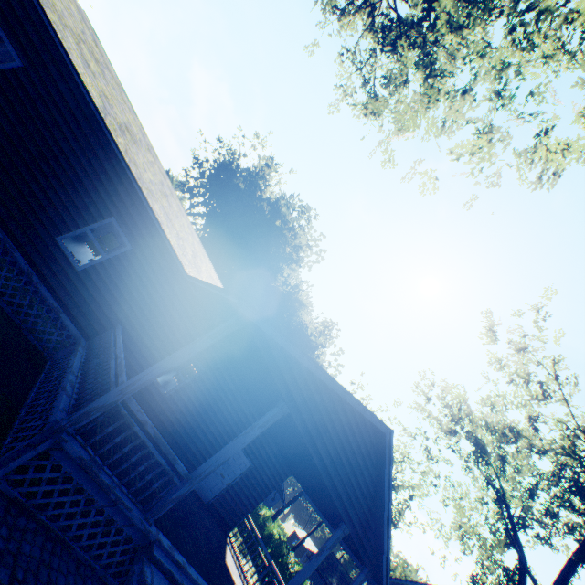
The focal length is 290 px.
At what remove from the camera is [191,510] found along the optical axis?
9.29 meters

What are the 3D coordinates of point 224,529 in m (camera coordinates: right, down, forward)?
(-2.86, 9.98, 12.30)

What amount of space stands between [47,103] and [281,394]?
9.67 metres

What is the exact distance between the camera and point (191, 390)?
10.8 m

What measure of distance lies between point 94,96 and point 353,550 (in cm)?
1584

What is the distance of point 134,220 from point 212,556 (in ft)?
33.8

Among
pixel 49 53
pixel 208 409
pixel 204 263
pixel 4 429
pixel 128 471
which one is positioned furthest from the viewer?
pixel 204 263

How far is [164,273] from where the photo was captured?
9.77m

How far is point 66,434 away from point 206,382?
6.48m

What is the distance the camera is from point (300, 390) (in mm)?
7070

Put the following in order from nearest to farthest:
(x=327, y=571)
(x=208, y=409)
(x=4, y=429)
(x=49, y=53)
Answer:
(x=4, y=429)
(x=49, y=53)
(x=208, y=409)
(x=327, y=571)

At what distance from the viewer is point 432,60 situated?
39.5 feet

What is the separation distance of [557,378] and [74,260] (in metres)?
21.6

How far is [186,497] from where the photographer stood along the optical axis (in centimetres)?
956

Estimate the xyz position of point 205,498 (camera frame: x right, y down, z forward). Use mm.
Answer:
(-3488, 8236, 11688)

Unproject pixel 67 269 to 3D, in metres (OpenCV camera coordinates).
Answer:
(-6.48, -0.67, 8.41)

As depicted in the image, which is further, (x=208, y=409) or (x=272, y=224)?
(x=272, y=224)

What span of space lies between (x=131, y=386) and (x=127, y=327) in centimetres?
500

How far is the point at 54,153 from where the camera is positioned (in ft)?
26.0

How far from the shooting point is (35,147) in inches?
304

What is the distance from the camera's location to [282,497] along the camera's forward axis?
150ft

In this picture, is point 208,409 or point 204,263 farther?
point 204,263

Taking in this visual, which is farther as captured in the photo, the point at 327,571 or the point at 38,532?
the point at 327,571
